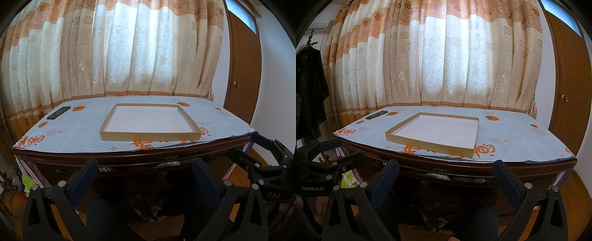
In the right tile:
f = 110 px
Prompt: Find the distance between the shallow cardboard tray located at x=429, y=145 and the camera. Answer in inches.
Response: Approximately 12.0 in

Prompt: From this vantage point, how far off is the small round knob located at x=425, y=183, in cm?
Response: Approximately 29.9 cm

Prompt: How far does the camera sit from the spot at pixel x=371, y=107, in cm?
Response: Approximately 83.8 cm

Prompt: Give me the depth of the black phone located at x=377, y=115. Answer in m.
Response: Approximately 0.637 m

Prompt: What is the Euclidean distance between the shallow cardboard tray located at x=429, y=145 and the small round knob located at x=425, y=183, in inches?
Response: Approximately 4.5 in

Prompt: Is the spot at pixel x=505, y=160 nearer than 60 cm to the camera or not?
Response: Yes

